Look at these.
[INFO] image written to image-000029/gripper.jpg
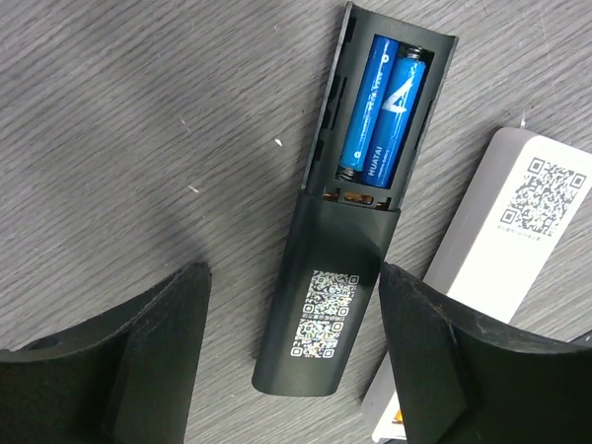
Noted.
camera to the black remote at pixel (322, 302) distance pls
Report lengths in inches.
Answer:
5.9 in
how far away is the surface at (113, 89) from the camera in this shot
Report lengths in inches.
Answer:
4.8 in
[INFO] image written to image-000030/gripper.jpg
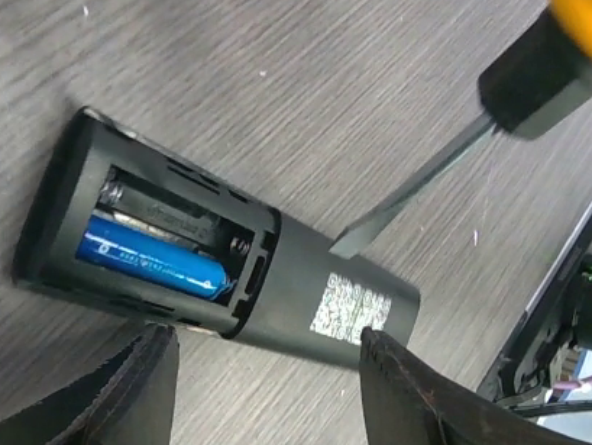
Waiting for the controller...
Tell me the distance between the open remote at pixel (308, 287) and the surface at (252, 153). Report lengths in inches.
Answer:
1.7 in
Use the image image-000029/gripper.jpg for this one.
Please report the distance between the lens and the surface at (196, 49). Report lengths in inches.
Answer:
4.8 in
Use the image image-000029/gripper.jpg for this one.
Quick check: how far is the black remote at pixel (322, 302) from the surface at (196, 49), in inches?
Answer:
3.9 in
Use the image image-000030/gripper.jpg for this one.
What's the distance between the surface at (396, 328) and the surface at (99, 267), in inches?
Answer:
4.8 in
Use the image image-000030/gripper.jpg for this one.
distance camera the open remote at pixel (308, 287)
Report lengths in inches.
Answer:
6.7 in
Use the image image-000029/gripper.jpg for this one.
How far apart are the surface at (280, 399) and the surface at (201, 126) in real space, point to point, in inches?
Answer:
5.2 in
